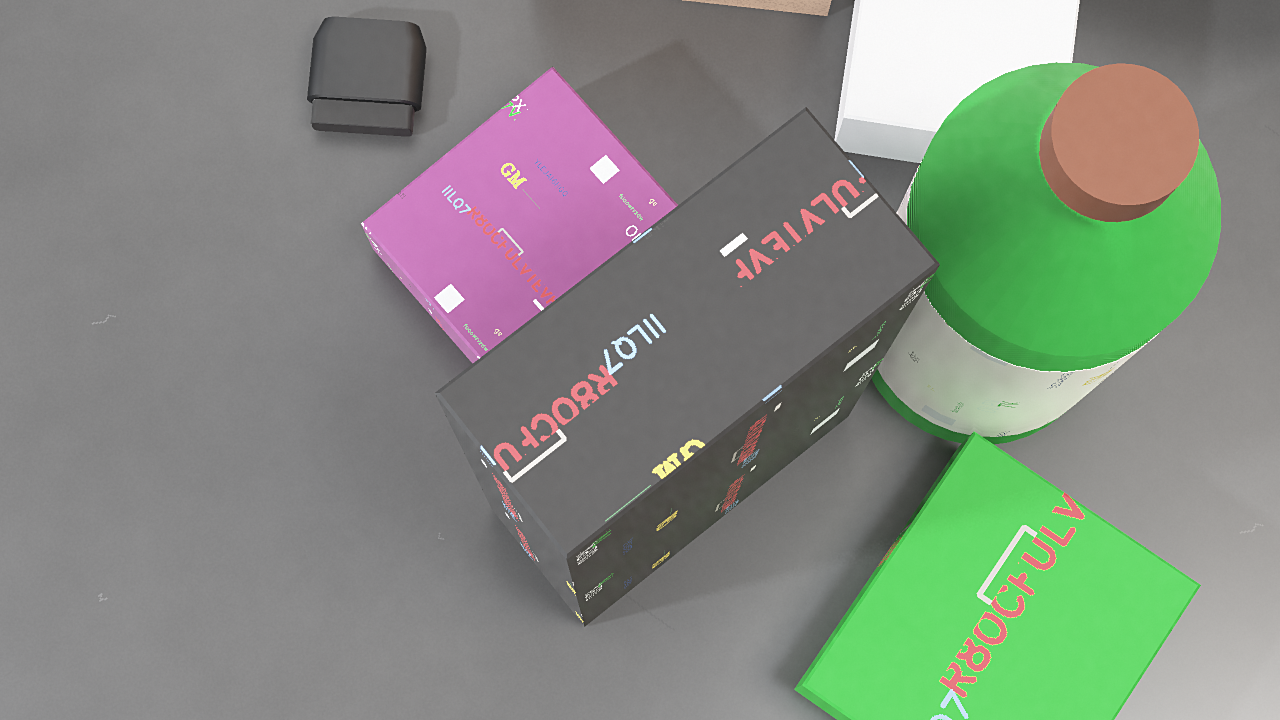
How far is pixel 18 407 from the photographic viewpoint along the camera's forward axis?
59.1cm

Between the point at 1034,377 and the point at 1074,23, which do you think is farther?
the point at 1074,23

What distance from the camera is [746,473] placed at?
519mm

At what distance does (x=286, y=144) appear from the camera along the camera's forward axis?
1.992ft

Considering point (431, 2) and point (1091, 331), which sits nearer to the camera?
point (1091, 331)

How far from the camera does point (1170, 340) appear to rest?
0.597m

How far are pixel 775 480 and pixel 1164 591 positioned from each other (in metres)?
0.111

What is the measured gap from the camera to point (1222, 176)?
1.992 ft

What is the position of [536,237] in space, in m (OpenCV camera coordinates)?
(-0.028, -0.034, 0.571)

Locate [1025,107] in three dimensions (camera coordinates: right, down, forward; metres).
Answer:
(0.085, -0.055, 0.456)

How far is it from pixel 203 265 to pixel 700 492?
0.638ft

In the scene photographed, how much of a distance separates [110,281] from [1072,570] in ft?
0.928

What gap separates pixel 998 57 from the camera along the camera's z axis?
1.905 feet

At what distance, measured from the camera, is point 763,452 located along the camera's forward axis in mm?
502

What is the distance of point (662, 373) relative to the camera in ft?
1.351

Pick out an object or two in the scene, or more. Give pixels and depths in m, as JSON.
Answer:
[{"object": "box", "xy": [689, 365], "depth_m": 0.412}, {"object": "bottle", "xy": [1049, 245], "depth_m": 0.446}]

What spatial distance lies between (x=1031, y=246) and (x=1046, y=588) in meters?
0.138
